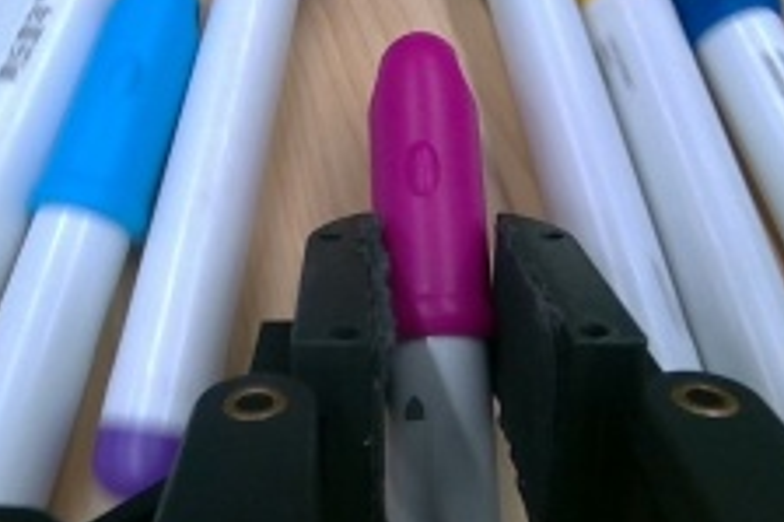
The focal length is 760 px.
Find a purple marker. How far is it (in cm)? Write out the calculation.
Position in the image: (176, 334)
Opposite edges: (178, 138), (263, 159)
Span in pixels = sqrt((263 - 178)^2 + (159 - 138)^2) = 88 px
True span ≈ 1.3 cm
Distance from the camera = focal length * true span / span in pixels = 760 * 1.3 / 88 = 11.2 cm
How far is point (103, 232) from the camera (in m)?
0.109
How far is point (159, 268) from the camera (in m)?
0.105
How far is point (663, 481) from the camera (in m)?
0.063
